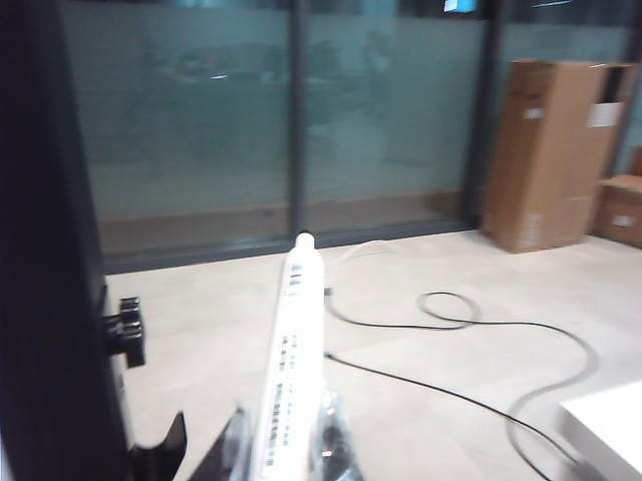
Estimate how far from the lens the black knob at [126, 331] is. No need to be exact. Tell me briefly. The black knob at [126, 331] has a depth from the camera of 14 centimetres.
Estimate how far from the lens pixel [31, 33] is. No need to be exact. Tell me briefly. Pixel [31, 33] has a depth from the camera of 10 centimetres.
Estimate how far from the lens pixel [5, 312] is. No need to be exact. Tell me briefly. Pixel [5, 312] has a depth from the camera of 12 centimetres.
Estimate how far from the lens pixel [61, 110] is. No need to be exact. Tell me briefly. Pixel [61, 110] has a depth from the camera of 11 centimetres.
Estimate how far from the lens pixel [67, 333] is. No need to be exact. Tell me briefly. Pixel [67, 333] has a depth from the camera of 13 centimetres.
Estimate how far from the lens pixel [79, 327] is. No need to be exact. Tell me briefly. Pixel [79, 327] has a depth from the camera of 13 centimetres.
